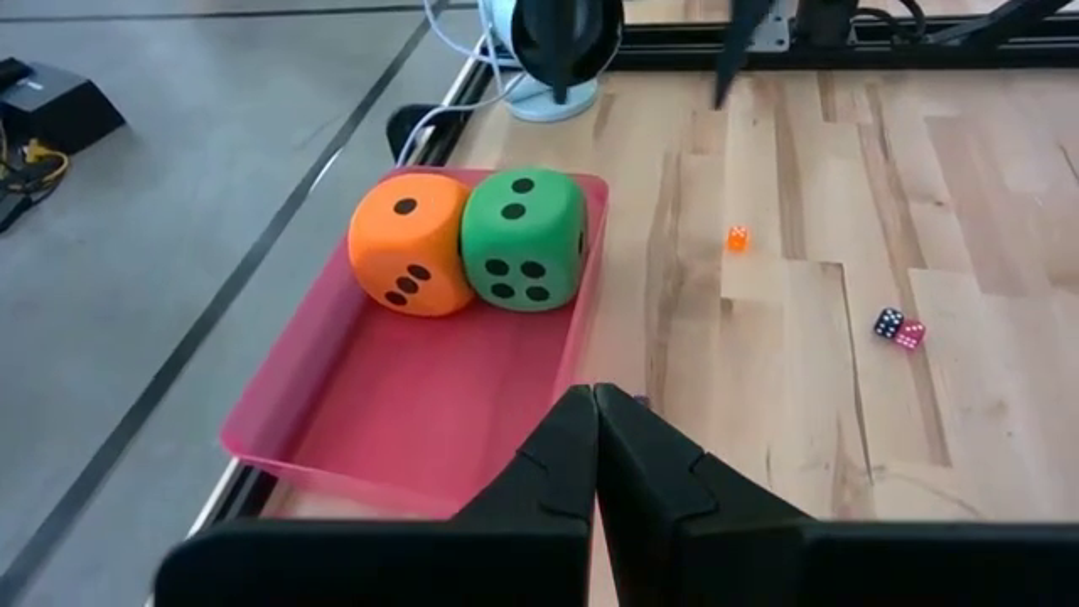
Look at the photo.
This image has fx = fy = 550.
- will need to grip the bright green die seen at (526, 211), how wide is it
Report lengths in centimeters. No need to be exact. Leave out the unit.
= 8
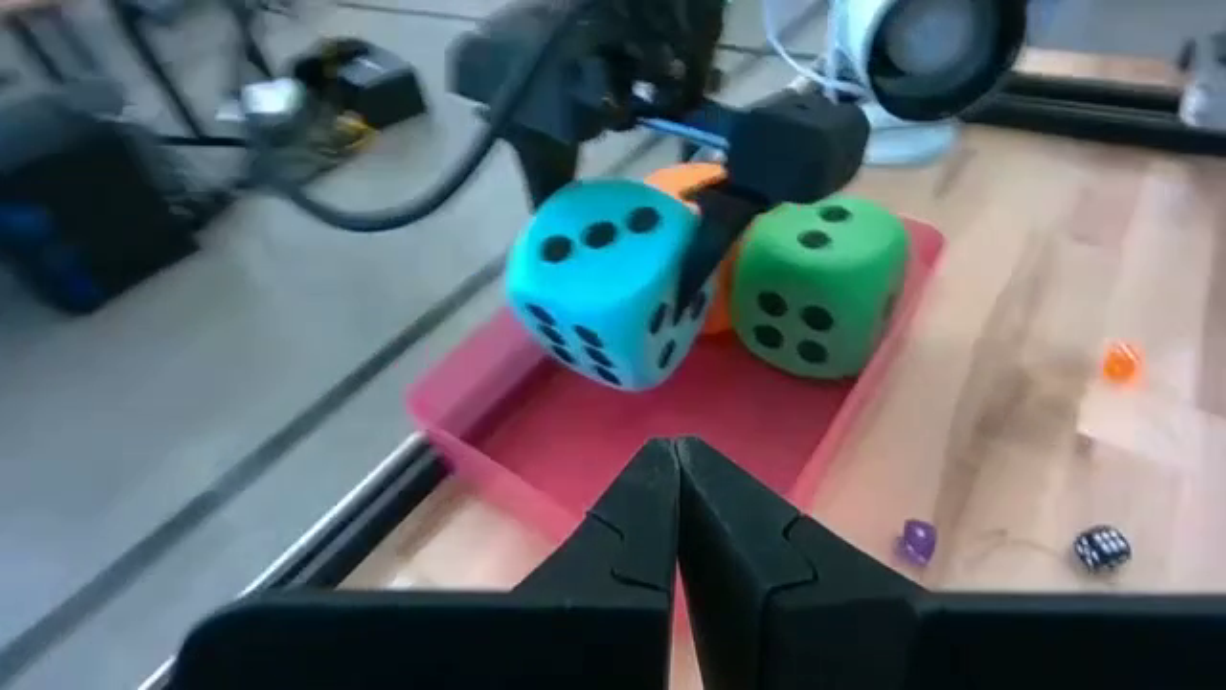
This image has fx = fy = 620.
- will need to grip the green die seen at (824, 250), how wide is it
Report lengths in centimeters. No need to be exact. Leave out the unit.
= 8
